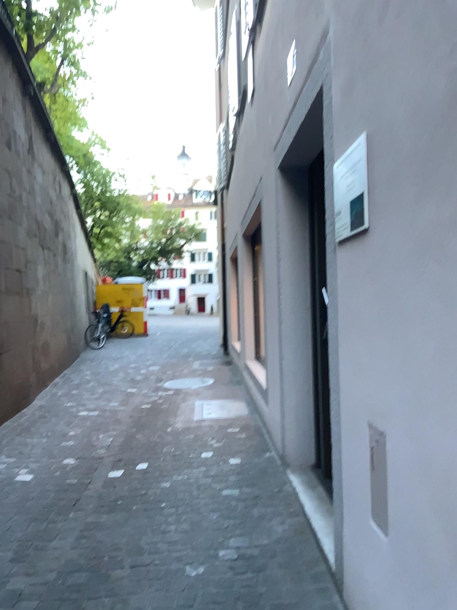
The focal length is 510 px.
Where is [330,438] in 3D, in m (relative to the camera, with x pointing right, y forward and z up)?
(0.41, 2.02, -0.55)

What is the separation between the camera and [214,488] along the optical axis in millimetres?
3352

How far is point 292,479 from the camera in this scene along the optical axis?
3.42m

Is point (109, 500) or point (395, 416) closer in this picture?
point (395, 416)

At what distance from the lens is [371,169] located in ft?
4.94

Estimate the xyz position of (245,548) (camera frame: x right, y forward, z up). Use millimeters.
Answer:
(89, 2551, -1249)

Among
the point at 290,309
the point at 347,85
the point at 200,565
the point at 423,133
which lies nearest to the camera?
the point at 423,133

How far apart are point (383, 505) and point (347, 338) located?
0.56 metres

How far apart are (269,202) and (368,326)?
2414mm

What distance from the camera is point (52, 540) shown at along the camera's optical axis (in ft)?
9.03

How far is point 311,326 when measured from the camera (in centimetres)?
341

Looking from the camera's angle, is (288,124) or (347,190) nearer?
(347,190)

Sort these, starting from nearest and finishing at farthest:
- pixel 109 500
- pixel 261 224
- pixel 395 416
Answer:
pixel 395 416 < pixel 109 500 < pixel 261 224

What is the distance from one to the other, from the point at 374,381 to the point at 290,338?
6.69 feet

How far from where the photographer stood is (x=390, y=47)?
133 cm

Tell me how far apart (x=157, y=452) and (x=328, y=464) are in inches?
69.4

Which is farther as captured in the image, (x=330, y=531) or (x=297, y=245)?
(x=297, y=245)

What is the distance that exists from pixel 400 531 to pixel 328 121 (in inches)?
56.2

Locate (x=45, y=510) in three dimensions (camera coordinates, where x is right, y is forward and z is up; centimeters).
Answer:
(-113, 315, -131)

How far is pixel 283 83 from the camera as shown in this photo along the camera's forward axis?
295cm

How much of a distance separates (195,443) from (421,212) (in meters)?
3.62

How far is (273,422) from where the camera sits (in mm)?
3986

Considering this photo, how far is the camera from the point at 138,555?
2.55 meters
